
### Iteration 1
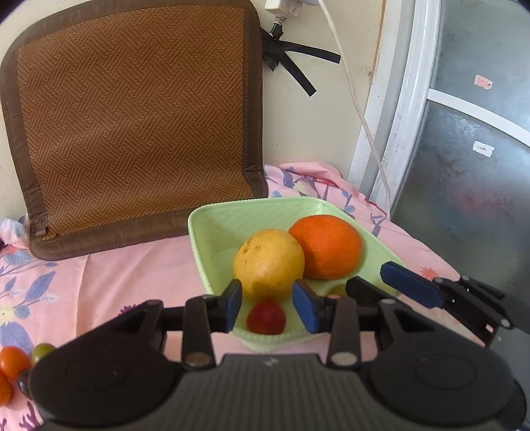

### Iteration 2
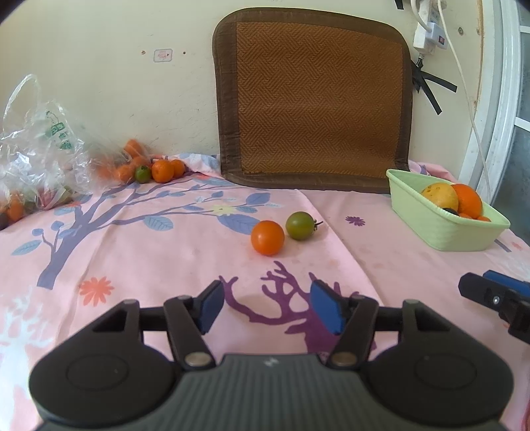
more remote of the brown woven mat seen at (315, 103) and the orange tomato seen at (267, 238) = the brown woven mat
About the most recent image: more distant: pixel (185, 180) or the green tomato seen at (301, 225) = pixel (185, 180)
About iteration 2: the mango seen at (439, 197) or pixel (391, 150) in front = the mango seen at (439, 197)
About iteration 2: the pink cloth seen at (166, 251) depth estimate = 21 cm
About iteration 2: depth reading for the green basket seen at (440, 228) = 23 cm
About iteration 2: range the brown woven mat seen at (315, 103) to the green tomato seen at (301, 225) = 28 cm
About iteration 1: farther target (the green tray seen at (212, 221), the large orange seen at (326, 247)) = the green tray
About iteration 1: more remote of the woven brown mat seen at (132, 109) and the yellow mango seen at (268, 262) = the woven brown mat
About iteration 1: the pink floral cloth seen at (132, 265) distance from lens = 23 cm
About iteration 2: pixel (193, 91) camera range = 37 cm
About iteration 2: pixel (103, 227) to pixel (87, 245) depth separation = 3 cm
